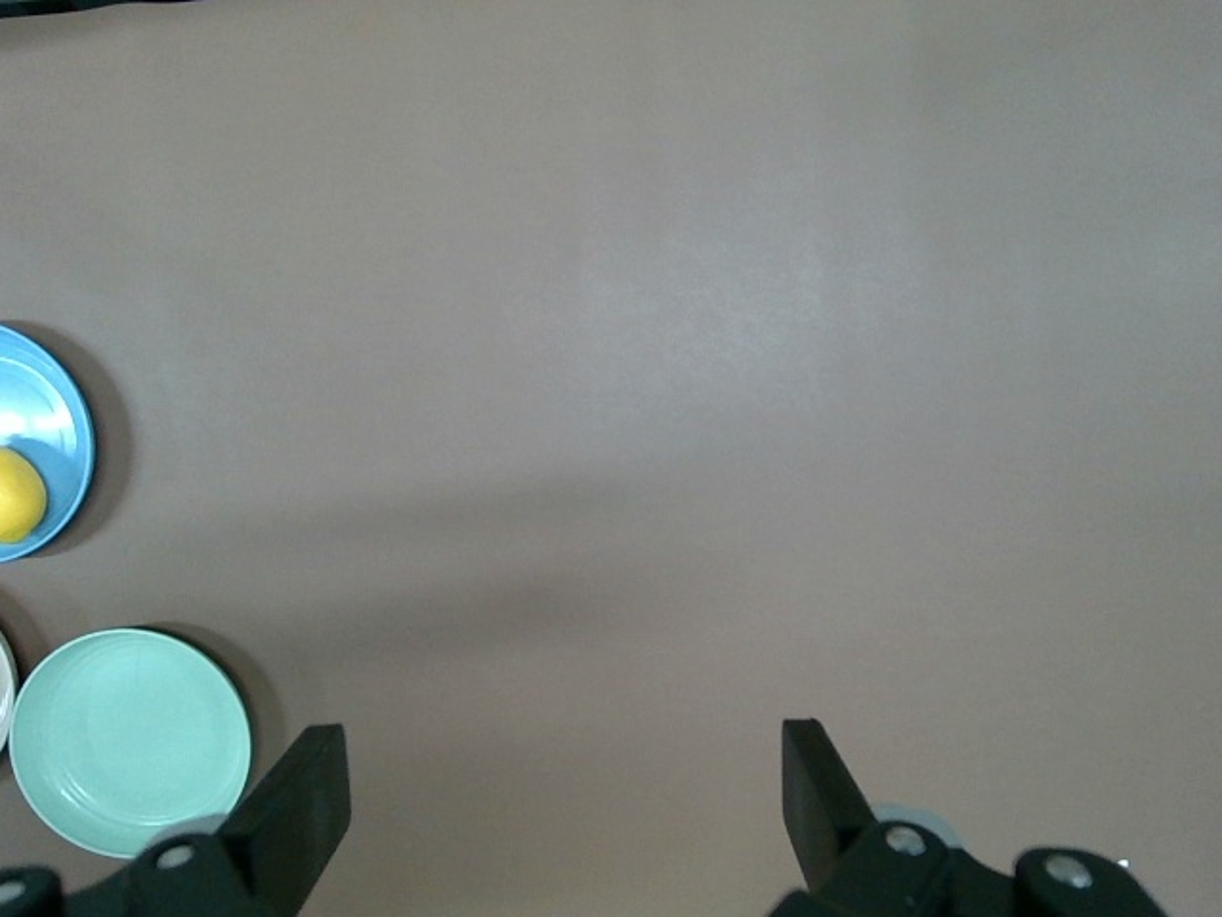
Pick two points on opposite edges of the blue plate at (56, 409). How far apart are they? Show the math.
Physical size ≈ 15.4 cm
Opposite edges: (48, 352), (48, 543)
Size in the image = 543 − 352 = 191 px
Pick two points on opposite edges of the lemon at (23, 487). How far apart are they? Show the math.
Physical size ≈ 6.2 cm
Opposite edges: (23, 459), (23, 537)
Size in the image = 537 − 459 = 78 px
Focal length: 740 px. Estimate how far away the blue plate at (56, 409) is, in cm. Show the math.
Depth = focal length × physical size / size in the image = 740 × 15.4 / 191 = 59.7 cm
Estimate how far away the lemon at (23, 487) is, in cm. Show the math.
Depth = focal length × physical size / size in the image = 740 × 6.2 / 78 = 58.8 cm
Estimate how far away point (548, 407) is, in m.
0.60
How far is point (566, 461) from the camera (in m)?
0.61
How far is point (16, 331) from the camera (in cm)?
59.9
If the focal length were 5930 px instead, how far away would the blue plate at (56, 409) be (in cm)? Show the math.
Depth = focal length × physical size / size in the image = 5930 × 15.4 / 191 = 478.1 cm
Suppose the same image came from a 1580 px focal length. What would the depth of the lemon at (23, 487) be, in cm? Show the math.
Depth = focal length × physical size / size in the image = 1580 × 6.2 / 78 = 125.6 cm
